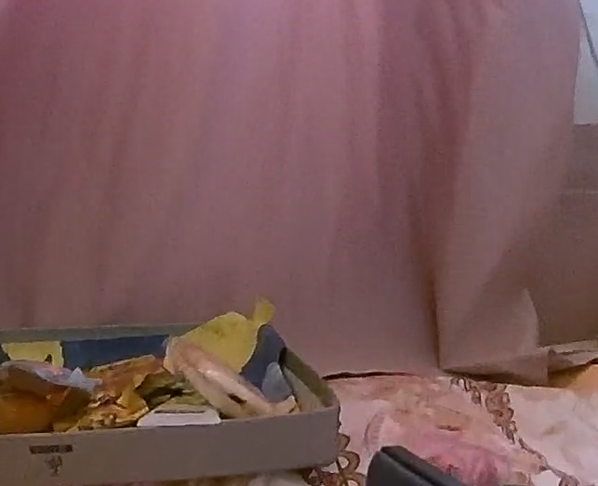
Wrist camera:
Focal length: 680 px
[request] Given 0.8 meters, is the spot at 498,471 nearer the camera than that?
[reply] yep
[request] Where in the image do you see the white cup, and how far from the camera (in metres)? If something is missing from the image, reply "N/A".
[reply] N/A
[request] Measured from the camera, is the pink curtain near 186,59 farther than the spot at 393,64? If something is missing from the image, reply "N/A".
[reply] nope
